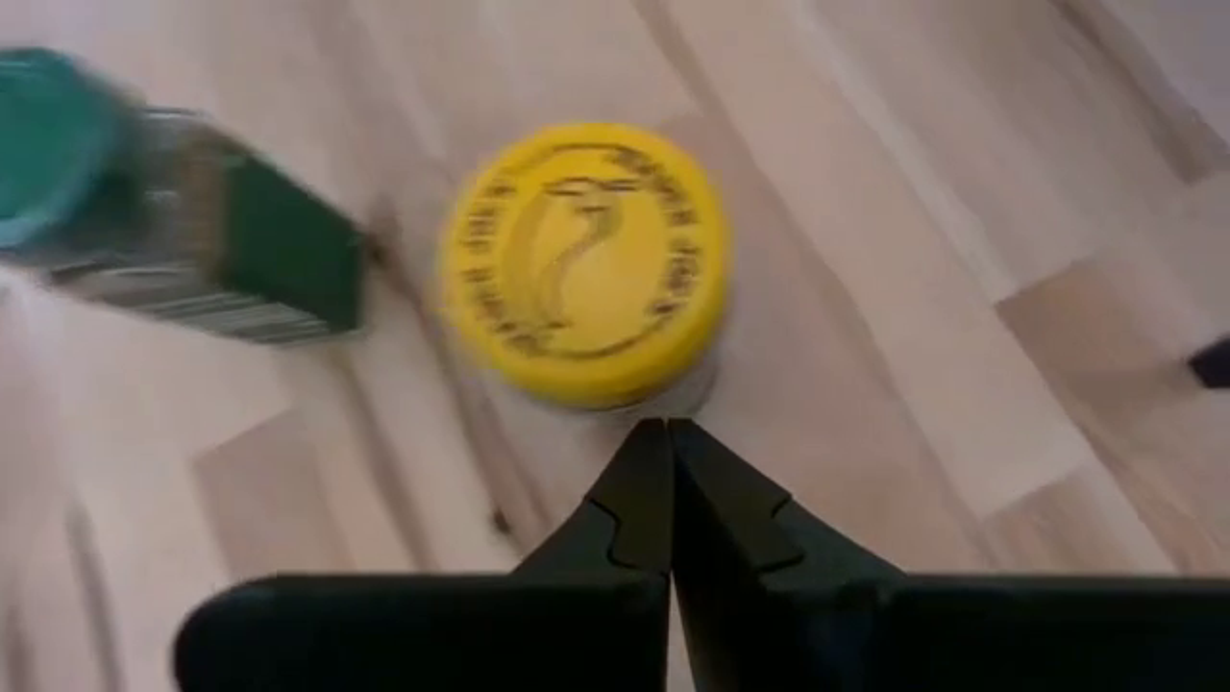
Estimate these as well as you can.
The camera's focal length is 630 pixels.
### What is the distance between the camera and the yellow lid at [583, 264] (millimetres)?
100 millimeters

### Does the yellow lid at [583, 264] fit in 93 millimeters of space side to side?
yes

